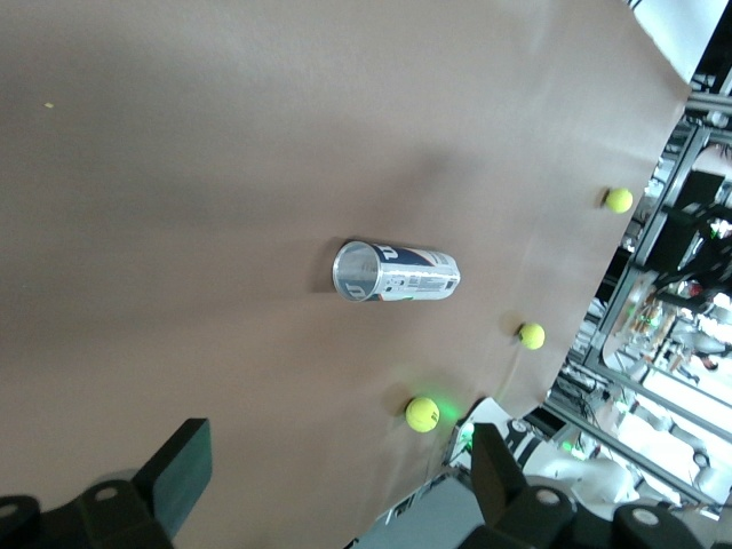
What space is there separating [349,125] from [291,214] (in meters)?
0.120

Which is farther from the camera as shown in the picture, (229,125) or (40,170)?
(229,125)

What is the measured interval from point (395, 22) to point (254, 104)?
0.195 m

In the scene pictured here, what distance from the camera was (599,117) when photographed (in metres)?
0.987

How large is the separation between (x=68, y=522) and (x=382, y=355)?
0.659 metres

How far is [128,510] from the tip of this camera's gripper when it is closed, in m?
0.080

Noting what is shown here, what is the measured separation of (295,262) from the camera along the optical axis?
1.724 ft

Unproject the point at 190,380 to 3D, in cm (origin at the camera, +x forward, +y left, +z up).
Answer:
(48.6, 19.7, -11.1)

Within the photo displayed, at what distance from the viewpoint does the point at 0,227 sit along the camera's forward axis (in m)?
0.312

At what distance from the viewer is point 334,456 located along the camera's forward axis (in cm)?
77.7

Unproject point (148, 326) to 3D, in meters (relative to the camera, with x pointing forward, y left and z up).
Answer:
(0.424, 0.213, -0.045)

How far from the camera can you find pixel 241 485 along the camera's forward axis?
0.627m

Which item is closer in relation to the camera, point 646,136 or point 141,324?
point 141,324

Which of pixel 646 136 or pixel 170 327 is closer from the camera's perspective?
pixel 170 327

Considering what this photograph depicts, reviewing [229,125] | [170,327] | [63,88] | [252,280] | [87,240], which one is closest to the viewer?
[63,88]

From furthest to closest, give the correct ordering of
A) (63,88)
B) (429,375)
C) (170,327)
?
(429,375) → (170,327) → (63,88)

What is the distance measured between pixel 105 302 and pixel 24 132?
0.487ft

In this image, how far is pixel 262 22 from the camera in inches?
15.00

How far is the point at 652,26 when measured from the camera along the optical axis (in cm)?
98.6

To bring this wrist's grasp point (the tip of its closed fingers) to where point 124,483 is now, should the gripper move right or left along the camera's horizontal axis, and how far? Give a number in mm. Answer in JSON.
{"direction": "left", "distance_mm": 51}

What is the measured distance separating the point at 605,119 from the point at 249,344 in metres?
0.960

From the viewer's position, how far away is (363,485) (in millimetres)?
910

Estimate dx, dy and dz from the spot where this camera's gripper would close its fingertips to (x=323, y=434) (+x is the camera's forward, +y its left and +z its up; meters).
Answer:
(0.555, 0.065, -0.189)

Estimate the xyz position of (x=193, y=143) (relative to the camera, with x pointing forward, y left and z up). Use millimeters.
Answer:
(384, 153, 118)

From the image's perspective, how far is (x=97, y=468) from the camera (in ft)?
1.471

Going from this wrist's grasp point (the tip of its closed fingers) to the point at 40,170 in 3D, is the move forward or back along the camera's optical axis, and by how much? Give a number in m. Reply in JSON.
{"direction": "forward", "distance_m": 0.150}

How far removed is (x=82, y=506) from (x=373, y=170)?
496mm
